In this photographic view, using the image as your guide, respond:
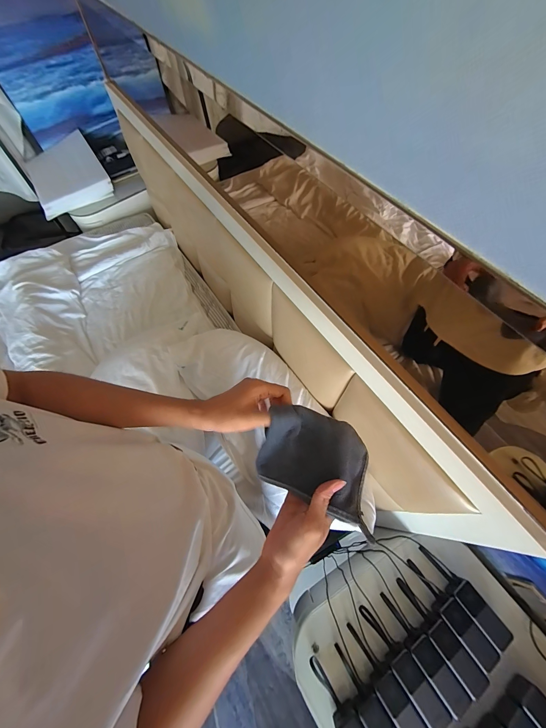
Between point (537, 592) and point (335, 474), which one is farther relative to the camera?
point (537, 592)

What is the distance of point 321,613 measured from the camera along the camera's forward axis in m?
0.683

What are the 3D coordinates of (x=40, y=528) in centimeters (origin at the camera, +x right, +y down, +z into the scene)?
(-16.7, 11.8, 19.5)

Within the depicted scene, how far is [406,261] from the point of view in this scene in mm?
1044

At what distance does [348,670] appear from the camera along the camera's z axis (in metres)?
0.625

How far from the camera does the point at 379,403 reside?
557mm

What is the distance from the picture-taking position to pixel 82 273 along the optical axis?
3.885ft

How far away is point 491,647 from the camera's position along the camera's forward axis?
60.8 centimetres

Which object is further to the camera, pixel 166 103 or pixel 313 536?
pixel 166 103

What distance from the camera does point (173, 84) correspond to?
154.2cm

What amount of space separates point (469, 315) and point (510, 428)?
51.03 inches

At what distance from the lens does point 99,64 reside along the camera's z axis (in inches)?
50.69

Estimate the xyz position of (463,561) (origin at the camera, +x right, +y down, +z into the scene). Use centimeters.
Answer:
(49.8, 51.5, 71.0)

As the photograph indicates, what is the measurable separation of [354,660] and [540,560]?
466 mm

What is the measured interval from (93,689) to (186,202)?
4.566 feet

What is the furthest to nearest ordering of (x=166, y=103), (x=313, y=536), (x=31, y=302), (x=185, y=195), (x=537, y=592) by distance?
(x=166, y=103)
(x=185, y=195)
(x=31, y=302)
(x=537, y=592)
(x=313, y=536)

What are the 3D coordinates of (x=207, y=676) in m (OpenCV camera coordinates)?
(-0.065, 0.309, 0.269)

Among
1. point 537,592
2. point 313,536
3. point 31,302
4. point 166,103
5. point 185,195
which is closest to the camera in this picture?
point 313,536

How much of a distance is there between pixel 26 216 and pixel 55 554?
2.293 meters

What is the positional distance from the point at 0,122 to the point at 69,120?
0.997 feet

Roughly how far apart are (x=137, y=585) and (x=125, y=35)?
2057mm

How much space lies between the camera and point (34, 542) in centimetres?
18.6

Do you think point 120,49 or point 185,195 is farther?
point 120,49
